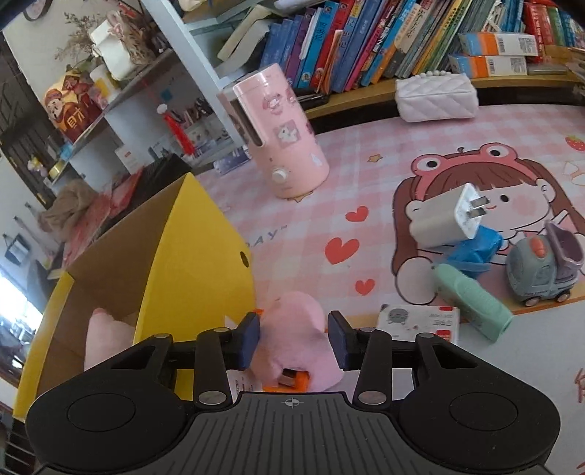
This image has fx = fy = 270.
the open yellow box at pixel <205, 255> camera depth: 201 mm
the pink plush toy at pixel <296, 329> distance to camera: 154 mm
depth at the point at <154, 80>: 691 mm
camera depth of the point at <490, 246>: 158 mm
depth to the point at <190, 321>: 155 mm
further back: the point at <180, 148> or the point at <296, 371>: the point at <180, 148>
